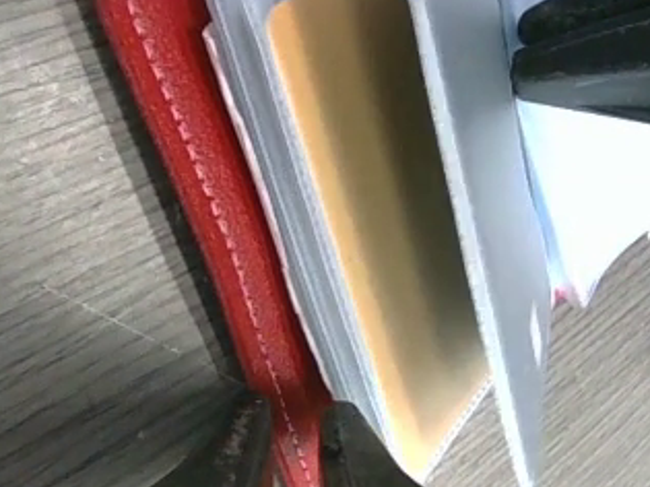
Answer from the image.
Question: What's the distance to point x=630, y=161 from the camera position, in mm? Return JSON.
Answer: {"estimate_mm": 188}

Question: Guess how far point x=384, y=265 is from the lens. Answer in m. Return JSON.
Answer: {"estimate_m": 0.141}

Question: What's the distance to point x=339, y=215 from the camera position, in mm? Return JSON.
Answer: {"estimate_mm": 131}

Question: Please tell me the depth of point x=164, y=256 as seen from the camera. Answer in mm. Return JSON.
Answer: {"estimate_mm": 131}

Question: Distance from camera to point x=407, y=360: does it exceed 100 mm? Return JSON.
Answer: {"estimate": true}

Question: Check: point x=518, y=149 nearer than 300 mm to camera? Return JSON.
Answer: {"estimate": true}

